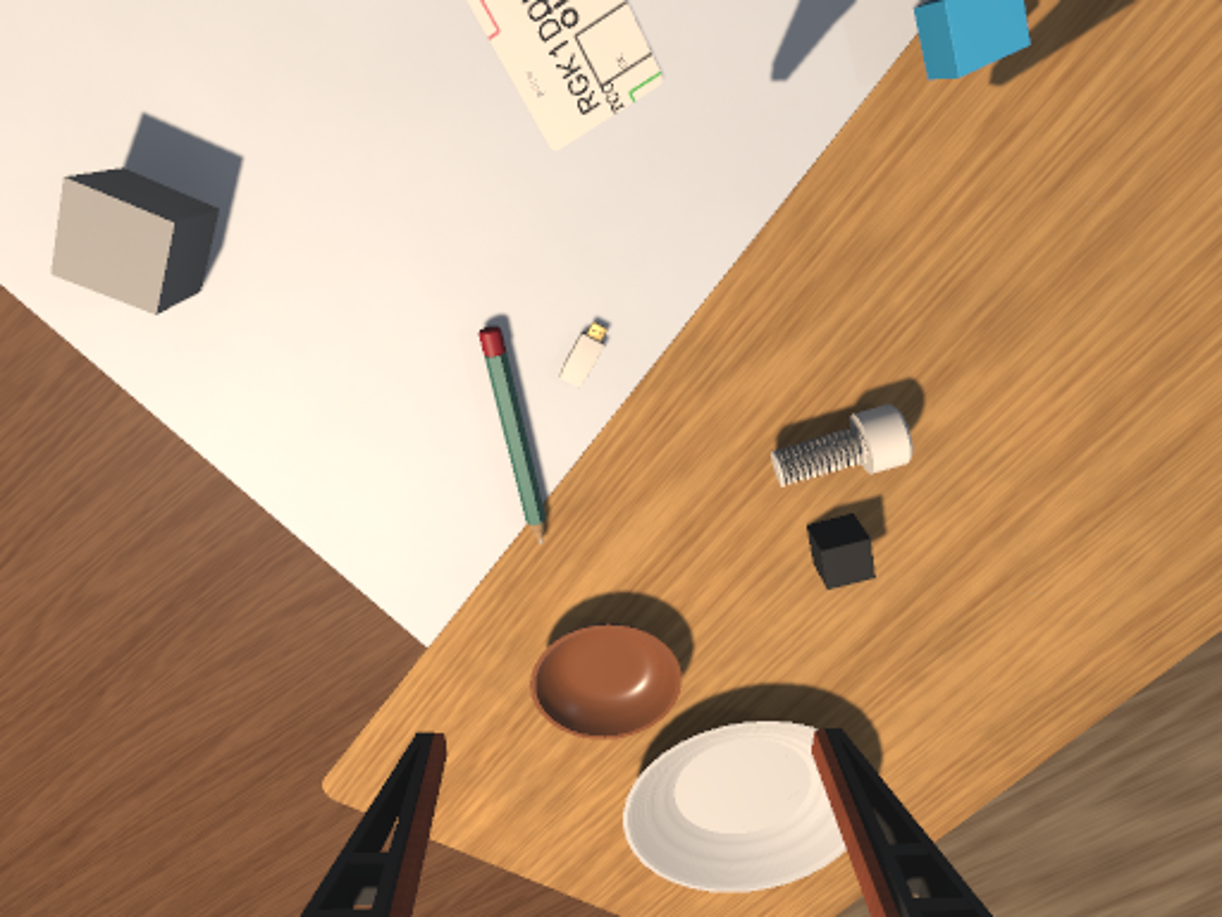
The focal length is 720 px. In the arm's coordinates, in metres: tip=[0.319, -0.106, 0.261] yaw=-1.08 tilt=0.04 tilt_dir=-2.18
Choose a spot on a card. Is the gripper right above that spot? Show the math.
Card: at (569, 60)
Where the gripper would land: (595, 364)
Gap right in the image: about -0.013 m
Gap up in the image: about 0.129 m
Image right, in the arm's axes = (cos(yaw), sin(yaw)) = (cos(-1.08), sin(-1.08)) = (0.471, -0.882)
Image up, in the arm's axes = (-sin(yaw), cos(yaw)) = (0.882, 0.471)
Move = gap right * image right + gap up * image up = -0.013 * (0.471, -0.882) + 0.129 * (0.882, 0.471) = (0.108, 0.072) m
Target = tip + move = (0.319, -0.106) + (0.108, 0.072) = (0.427, -0.034) m
Length of the move = sqrt(0.108^2 + 0.072^2) = 0.130 m
Lined up (within 0.02 m)? 0.130 >= 0.02, so no
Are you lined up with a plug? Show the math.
Plug: at (583, 354)
Where the gripper would land: (595, 364)
Gap right in the image: about -0.007 m
Gap up in the image: about 0.007 m
Image right, in the arm's axes = (cos(yaw), sin(yaw)) = (cos(-1.08), sin(-1.08)) = (0.471, -0.882)
Image up, in the arm's axes = (-sin(yaw), cos(yaw)) = (0.882, 0.471)
Move = gap right * image right + gap up * image up = -0.007 * (0.471, -0.882) + 0.007 * (0.882, 0.471) = (0.003, 0.009) m
Target = tip + move = (0.319, -0.106) + (0.003, 0.009) = (0.322, -0.097) m
Length of the move = sqrt(0.003^2 + 0.009^2) = 0.009 m
Lined up (within 0.02 m)? 0.009 < 0.02, so yes
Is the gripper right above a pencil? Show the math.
Pencil: at (514, 428)
Where the gripper would land: (595, 364)
Gap right in the image: about -0.041 m
Gap up in the image: about -0.029 m
Image right, in the arm's axes = (cos(yaw), sin(yaw)) = (cos(-1.08), sin(-1.08)) = (0.471, -0.882)
Image up, in the arm's axes = (-sin(yaw), cos(yaw)) = (0.882, 0.471)
Move = gap right * image right + gap up * image up = -0.041 * (0.471, -0.882) + (-0.029) * (0.882, 0.471) = (-0.045, 0.023) m
Target = tip + move = (0.319, -0.106) + (-0.045, 0.023) = (0.274, -0.083) m
Length of the move = sqrt((-0.045)^2 + 0.023^2) = 0.051 m
Lined up (within 0.02 m)? 0.051 >= 0.02, so no
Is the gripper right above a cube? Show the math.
Cube: at (841, 552)
Where the gripper would land: (595, 364)
Gap right in the image: about 0.127 m
Gap up in the image: about -0.093 m
Image right, in the arm's axes = (cos(yaw), sin(yaw)) = (cos(-1.08), sin(-1.08)) = (0.471, -0.882)
Image up, in the arm's axes = (-sin(yaw), cos(yaw)) = (0.882, 0.471)
Move = gap right * image right + gap up * image up = 0.127 * (0.471, -0.882) + (-0.093) * (0.882, 0.471) = (-0.022, -0.156) m
Target = tip + move = (0.319, -0.106) + (-0.022, -0.156) = (0.297, -0.262) m
Length of the move = sqrt((-0.022)^2 + (-0.156)^2) = 0.158 m
Lined up (within 0.02 m)? 0.158 >= 0.02, so no
